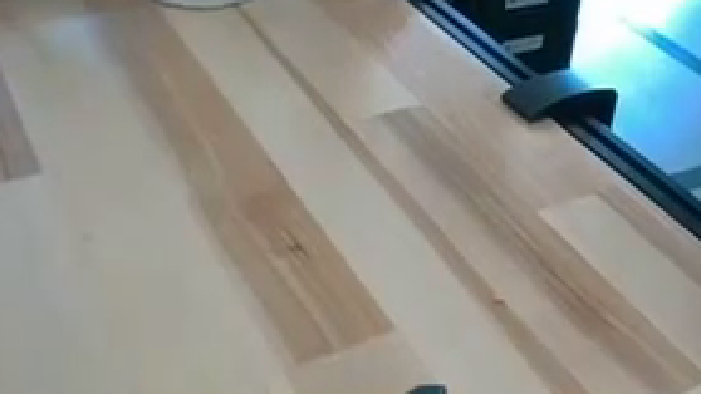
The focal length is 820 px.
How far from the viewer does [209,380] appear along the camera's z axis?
28.8cm

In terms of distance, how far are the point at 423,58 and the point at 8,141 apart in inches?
8.52

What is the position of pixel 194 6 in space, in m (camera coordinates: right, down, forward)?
(-0.091, -0.115, 0.538)

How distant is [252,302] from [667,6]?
8.688 ft

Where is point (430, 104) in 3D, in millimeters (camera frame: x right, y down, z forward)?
(44, -49, 440)

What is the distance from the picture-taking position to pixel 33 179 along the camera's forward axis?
0.39m

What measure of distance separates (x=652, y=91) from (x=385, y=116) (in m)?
1.98

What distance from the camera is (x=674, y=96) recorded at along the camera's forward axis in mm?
2185

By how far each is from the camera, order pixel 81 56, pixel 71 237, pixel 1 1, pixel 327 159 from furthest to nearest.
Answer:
pixel 1 1
pixel 81 56
pixel 327 159
pixel 71 237

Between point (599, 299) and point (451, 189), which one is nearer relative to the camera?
point (599, 299)

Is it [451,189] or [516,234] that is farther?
[451,189]

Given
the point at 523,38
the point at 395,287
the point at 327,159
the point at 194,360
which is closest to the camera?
the point at 194,360

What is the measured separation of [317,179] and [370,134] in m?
0.05

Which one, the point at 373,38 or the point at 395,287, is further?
the point at 373,38

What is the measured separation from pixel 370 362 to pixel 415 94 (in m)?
0.20

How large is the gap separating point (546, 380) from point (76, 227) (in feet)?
0.67

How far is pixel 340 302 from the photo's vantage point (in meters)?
0.32

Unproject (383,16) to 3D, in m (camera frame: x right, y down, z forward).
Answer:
(0.023, -0.113, 0.533)

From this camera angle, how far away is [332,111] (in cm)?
43.6

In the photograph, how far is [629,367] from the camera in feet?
0.92

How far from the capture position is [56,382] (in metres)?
0.29

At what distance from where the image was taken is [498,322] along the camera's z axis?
0.30 meters

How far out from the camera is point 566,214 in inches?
14.08
